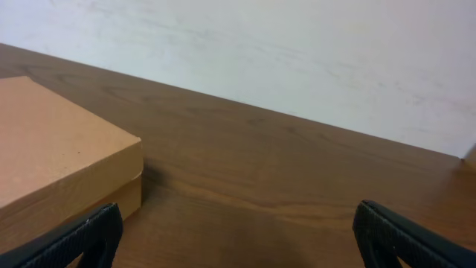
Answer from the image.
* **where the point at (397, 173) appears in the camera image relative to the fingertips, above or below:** Above.
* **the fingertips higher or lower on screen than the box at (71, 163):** Lower.
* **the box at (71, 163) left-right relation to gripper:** Left.
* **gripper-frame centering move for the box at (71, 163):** Left 13.1 centimetres / down 3.0 centimetres.
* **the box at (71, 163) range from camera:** 19.0 centimetres.
